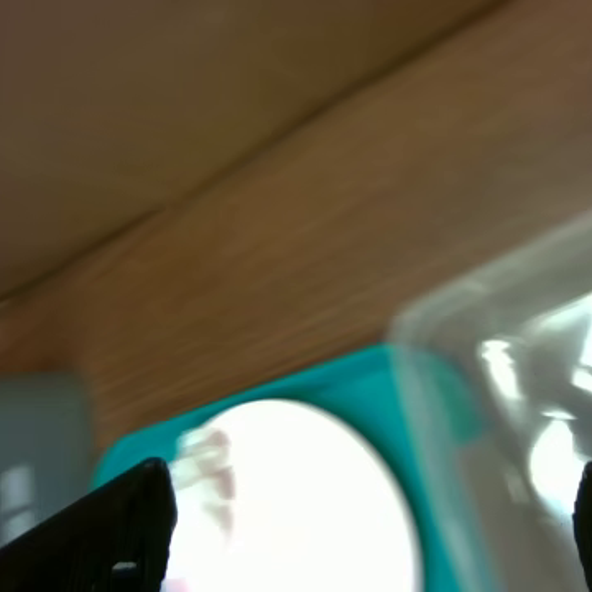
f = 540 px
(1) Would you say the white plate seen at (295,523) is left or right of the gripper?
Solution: Left
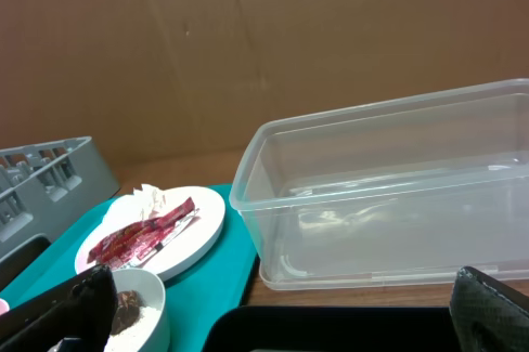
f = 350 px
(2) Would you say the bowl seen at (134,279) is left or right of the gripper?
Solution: Left
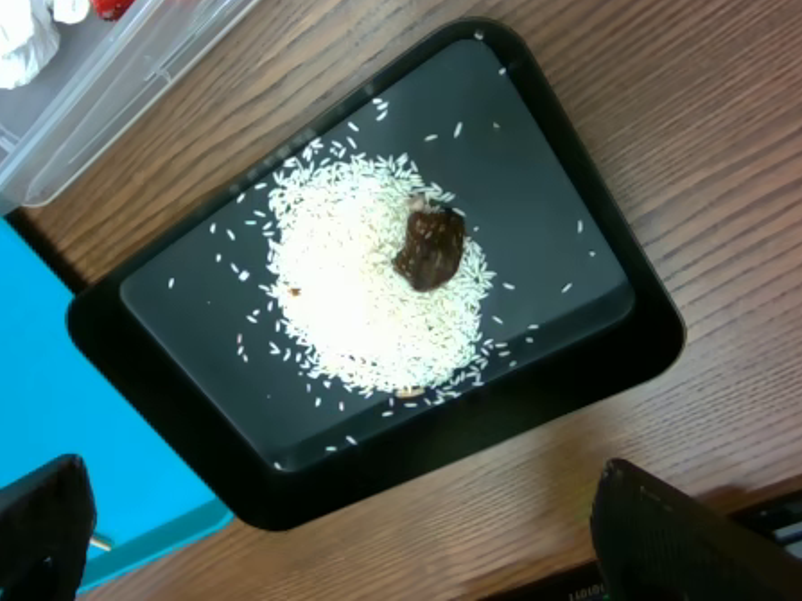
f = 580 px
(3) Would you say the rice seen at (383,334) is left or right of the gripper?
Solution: Right
